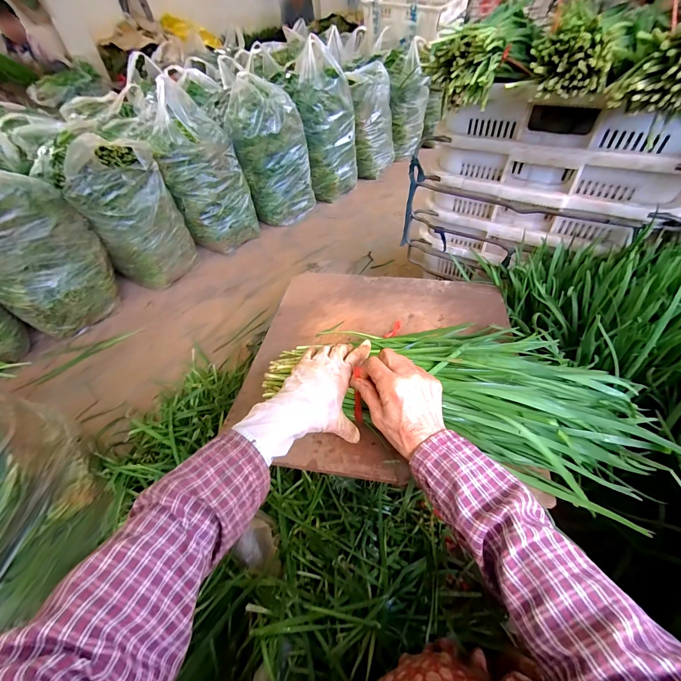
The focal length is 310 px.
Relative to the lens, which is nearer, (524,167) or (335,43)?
(524,167)

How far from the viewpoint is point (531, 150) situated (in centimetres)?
56.4

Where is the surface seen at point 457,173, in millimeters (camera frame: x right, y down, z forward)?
(249, -355, 667)

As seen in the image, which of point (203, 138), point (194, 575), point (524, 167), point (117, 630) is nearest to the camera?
point (117, 630)

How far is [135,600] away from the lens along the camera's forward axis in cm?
21.6

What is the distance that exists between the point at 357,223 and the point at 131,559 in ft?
4.891

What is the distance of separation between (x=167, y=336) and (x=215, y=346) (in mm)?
176

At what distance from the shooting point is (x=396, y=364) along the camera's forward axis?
1.142 feet

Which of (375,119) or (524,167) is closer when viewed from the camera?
(524,167)

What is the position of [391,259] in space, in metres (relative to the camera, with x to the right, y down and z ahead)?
(0.212, -0.341, 1.311)

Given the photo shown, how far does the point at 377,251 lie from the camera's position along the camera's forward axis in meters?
1.352

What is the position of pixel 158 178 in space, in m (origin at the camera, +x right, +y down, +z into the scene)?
(-0.649, -0.577, 1.115)

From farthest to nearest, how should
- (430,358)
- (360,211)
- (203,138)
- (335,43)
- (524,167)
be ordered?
(335,43)
(360,211)
(203,138)
(524,167)
(430,358)

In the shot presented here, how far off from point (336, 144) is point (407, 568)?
1680 mm

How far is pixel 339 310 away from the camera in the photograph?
611 mm

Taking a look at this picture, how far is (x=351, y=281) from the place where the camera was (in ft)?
2.180

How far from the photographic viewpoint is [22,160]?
1.161 meters

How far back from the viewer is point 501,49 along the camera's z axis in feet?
1.570

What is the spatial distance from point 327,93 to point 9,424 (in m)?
1.583

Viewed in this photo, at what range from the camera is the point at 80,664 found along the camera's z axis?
0.613 feet

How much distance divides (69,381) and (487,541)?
1.218 meters

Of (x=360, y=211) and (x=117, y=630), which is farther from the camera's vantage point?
(x=360, y=211)

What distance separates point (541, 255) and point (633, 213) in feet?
0.467
